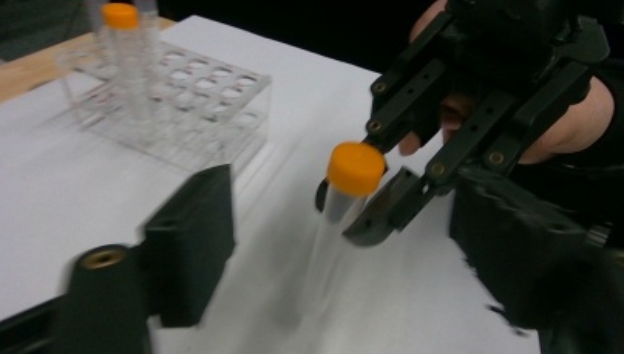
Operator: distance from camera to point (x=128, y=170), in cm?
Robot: 28.4 centimeters.
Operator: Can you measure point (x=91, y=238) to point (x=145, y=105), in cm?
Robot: 10.6 centimeters.
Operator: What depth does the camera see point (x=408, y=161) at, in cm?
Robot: 35.3 centimeters.
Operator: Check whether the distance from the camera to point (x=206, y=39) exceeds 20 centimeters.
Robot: Yes.
